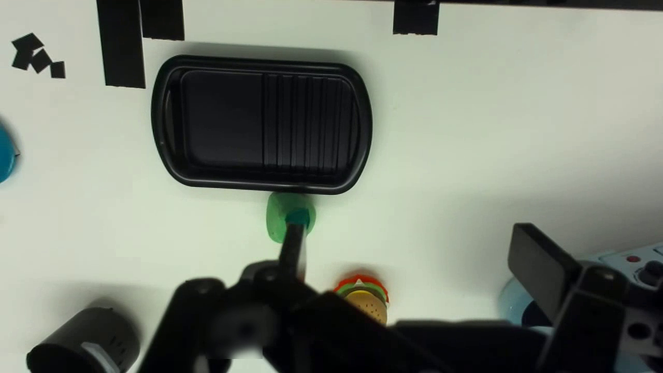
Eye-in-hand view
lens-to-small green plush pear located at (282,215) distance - 43 cm
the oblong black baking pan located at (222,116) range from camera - 47 cm
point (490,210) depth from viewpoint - 49 cm
